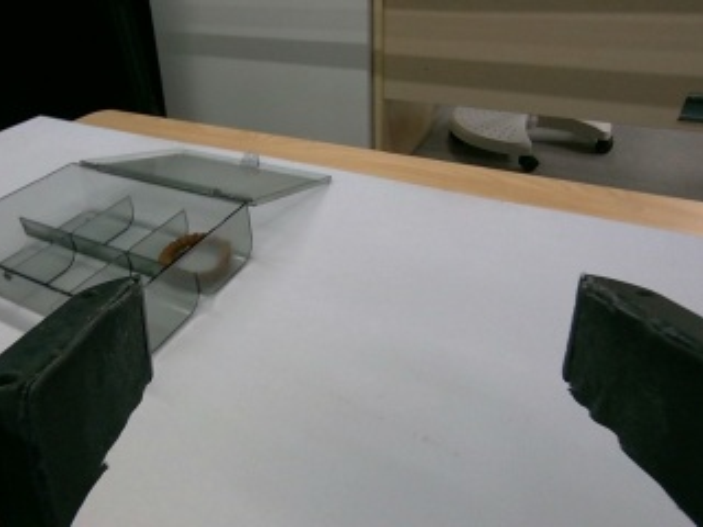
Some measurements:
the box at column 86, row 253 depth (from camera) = 32.9 cm
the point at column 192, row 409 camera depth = 23.7 cm
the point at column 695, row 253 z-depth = 33.6 cm
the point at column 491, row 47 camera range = 127.7 cm
